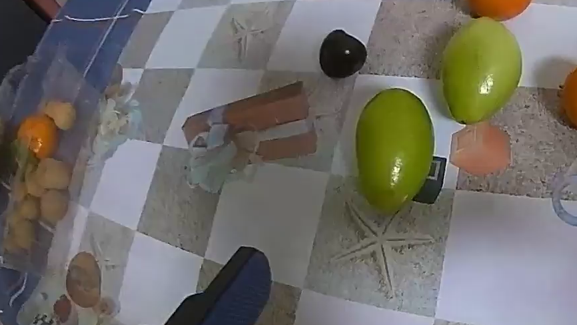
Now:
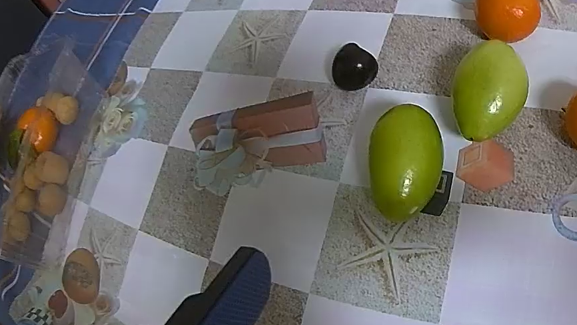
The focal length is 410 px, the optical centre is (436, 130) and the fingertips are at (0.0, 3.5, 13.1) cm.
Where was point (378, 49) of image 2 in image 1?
[367, 35]
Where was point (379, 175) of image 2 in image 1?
[367, 164]
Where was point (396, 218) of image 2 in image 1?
[388, 208]
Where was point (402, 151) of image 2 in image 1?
[389, 138]
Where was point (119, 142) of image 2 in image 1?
[116, 144]
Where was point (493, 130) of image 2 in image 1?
[485, 112]
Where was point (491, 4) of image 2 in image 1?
out of view
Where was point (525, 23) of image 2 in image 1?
out of view
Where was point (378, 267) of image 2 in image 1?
[372, 260]
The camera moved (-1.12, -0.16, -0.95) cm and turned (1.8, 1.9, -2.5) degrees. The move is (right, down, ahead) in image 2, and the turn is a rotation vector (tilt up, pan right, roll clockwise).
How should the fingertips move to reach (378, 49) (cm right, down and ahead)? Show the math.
Same point in image 1: (367, 35)
Lens distortion: small
Corrected for the turn = (367, 35) rotated by (-1.8, -1.9, 2.5) degrees = (357, 45)
Disparity in x = 357 - 378 = -21 px
Pixels from centre = 357 - 436 = -79 px
Depth = (focal length * move right - pixels from centre * move ahead) / disparity = (410 * (-1.12) - (-79) * (-0.95)) / (-21) = (-459.2 - 75.05) / (-21) = -534.25 / (-21) = 25.4 cm
Right of the camera = (x - centre x) * depth / focal length = (378 - 436) * 25.4 / 410 = -3.6 cm
Down from the camera = (y - centre y) * depth / focal length = (49 - 130) * 25.4 / 410 = -5.0 cm
From the fingertips = (right, down, depth) - fingertips = (-3.6, -5.0, 25.4) - (0.0, 3.5, 13.1) = (-3.6, -8.5, 12.3) cm
Between the fingers? no
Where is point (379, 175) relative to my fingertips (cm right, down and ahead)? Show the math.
Same point in image 1: (367, 164)
Lens distortion: small
Corrected for the turn = (367, 164) rotated by (-1.8, -1.9, 2.5) degrees = (351, 174)
Disparity in x = 351 - 379 = -28 px
Pixels from centre = 351 - 436 = -85 px
Depth = (focal length * move right - pixels from centre * move ahead) / disparity = (410 * (-1.12) - (-85) * (-0.95)) / (-28) = (-459.2 - 80.75) / (-28) = -539.95 / (-28) = 19.3 cm
Right of the camera = (x - centre x) * depth / focal length = (379 - 436) * 19.3 / 410 = -2.7 cm
Down from the camera = (y - centre y) * depth / focal length = (175 - 130) * 19.3 / 410 = 2.1 cm
From the fingertips = (right, down, depth) - fingertips = (-2.7, 2.1, 19.3) - (0.0, 3.5, 13.1) = (-2.7, -1.4, 6.2) cm
Between the fingers? no
